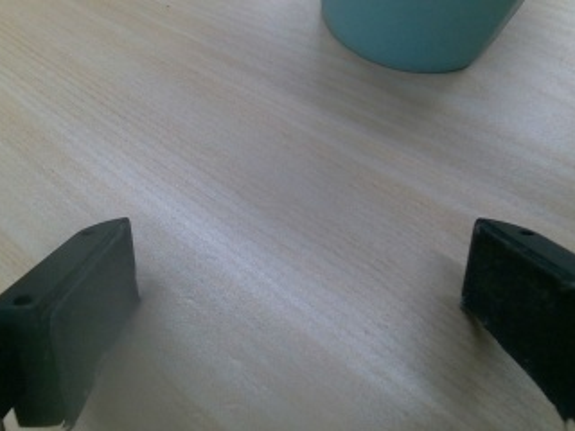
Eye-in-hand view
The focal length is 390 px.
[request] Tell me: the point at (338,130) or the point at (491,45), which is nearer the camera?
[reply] Looks like the point at (338,130).
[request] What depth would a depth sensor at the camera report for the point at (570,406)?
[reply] The camera is 2.6 inches from the point at (570,406).
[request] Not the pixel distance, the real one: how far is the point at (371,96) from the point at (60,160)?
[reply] I'd say 4.1 inches.
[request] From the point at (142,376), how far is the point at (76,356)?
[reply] My estimate is 1.2 inches.
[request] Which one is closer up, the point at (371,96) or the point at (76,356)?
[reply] The point at (76,356) is closest.
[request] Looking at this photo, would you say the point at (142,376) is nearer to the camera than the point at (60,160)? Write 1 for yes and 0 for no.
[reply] 1
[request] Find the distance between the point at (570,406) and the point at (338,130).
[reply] They're about 3.6 inches apart.
